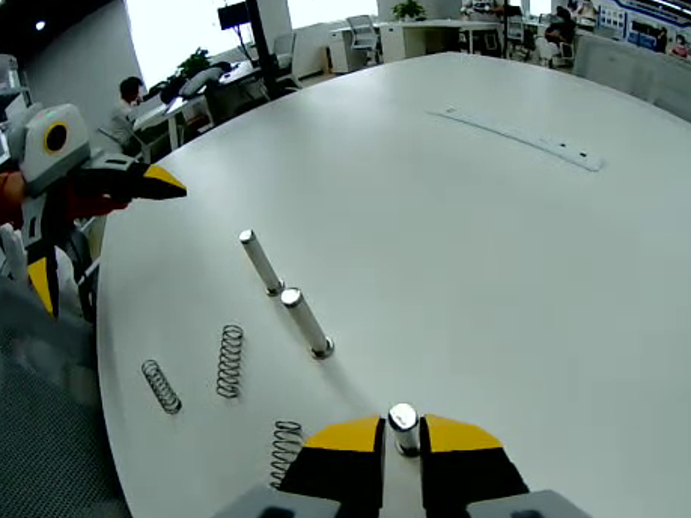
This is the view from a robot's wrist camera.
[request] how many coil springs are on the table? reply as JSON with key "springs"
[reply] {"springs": 3}
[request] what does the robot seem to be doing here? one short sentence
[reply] It seems to be picking up a metal pin from the table.
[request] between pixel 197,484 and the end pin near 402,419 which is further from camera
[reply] Pixel 197,484
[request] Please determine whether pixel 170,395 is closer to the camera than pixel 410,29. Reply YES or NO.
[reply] YES
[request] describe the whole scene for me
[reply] A yellow-tipped gripper is at a pale tabletop holding small metal parts, including shiny pins and coil springs, with a long flat white strip near the far edge. Another yellow-tipped gripper reaches in from the left. Behind the table is an office with desks, chairs, plants and a few people.
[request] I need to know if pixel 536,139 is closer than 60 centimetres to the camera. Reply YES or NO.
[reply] YES
